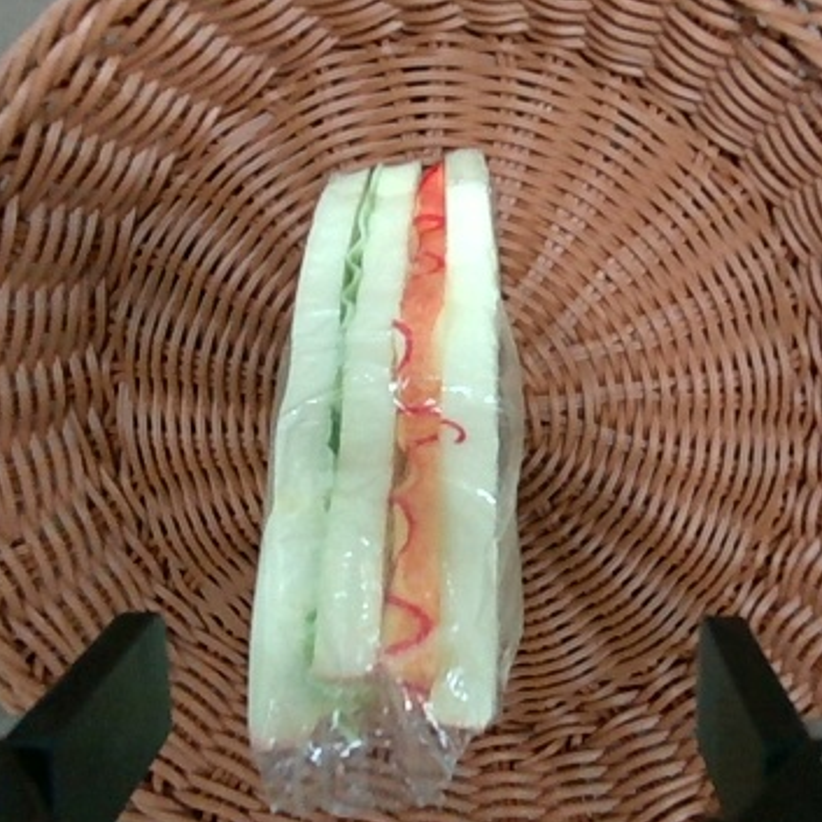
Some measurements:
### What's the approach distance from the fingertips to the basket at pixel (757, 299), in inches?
4.6 inches

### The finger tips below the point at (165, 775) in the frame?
no

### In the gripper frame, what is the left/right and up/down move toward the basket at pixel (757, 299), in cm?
8.8 centimetres to the right / 4.6 centimetres up

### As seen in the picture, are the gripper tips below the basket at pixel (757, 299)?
yes

